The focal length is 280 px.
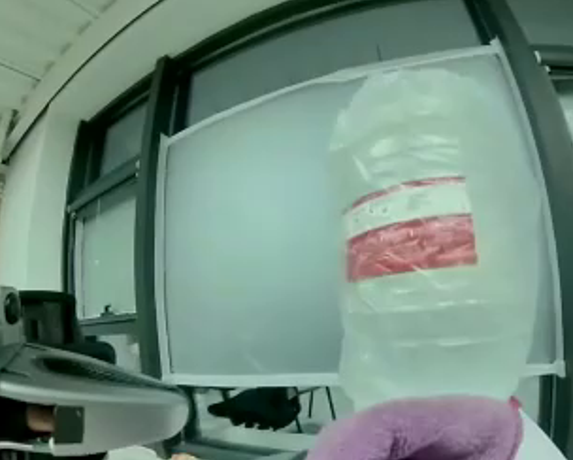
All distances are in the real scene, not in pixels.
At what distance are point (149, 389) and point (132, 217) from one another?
1591 mm

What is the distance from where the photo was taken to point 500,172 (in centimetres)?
26.8

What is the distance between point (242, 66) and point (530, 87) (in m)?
1.32

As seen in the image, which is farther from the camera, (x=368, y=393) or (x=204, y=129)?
(x=204, y=129)

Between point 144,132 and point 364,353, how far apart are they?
5.311 ft

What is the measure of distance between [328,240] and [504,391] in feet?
2.67

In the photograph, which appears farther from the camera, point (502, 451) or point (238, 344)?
point (238, 344)

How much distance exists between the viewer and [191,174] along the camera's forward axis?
4.584ft

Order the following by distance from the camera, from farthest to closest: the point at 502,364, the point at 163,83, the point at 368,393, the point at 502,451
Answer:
the point at 163,83 > the point at 368,393 > the point at 502,364 > the point at 502,451

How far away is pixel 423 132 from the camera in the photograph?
29.2cm

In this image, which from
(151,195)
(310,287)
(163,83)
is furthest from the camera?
(163,83)

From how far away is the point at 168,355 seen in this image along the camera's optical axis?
123.4 cm

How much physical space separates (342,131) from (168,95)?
158.2cm

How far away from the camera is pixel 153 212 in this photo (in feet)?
4.60

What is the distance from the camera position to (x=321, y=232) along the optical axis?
1.03m

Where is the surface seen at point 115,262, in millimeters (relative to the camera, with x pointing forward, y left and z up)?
(1534, 957, -143)

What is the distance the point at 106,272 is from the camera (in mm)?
1563

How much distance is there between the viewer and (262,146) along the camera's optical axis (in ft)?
4.06

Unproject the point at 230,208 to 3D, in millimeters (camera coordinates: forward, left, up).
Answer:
(1238, 233, 93)

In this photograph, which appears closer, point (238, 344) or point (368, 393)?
point (368, 393)

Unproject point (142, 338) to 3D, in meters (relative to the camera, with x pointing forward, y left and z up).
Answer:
(1.204, 0.675, -0.458)

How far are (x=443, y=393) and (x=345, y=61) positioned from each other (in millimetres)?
1381

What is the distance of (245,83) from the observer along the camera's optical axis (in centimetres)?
147.4
